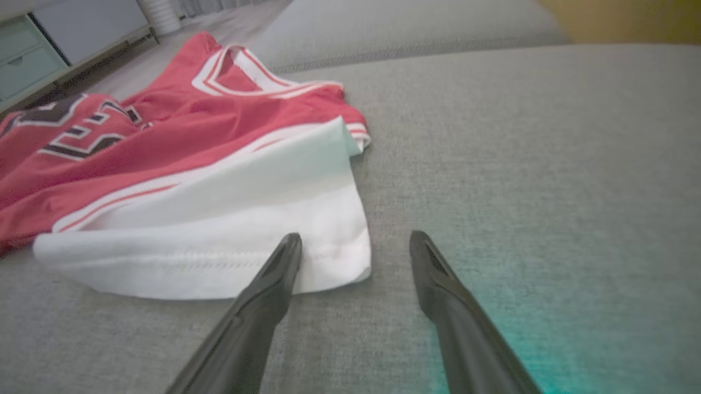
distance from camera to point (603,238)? 9.9 cm
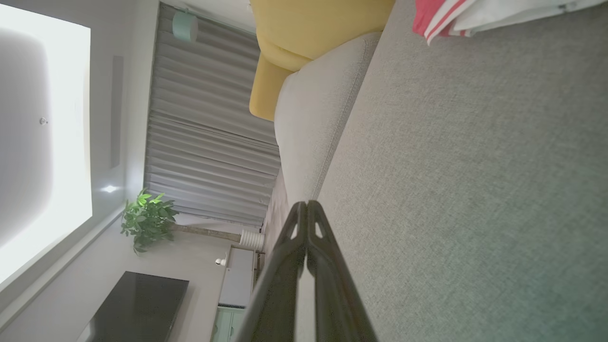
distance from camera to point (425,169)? 17.6 cm
